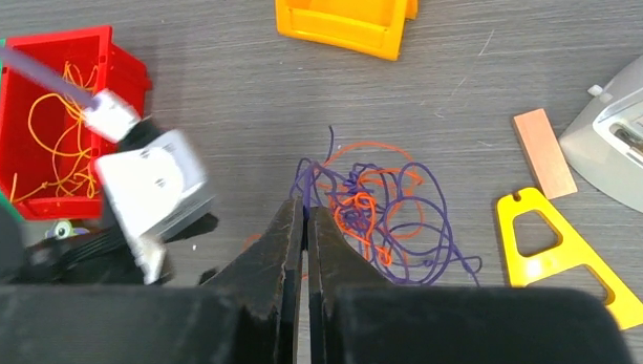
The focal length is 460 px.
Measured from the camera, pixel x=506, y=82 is 40.7 centimeters away.
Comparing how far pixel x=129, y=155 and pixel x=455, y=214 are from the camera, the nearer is pixel x=129, y=155.
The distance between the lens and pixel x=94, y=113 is 22.0 centimeters.
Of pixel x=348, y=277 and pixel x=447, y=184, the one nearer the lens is pixel x=348, y=277.
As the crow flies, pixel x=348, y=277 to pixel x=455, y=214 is 33.4 centimeters.
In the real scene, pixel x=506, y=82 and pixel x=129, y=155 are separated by 32.9 centimeters, point to point.
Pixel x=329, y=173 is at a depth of 42.7 centimeters.
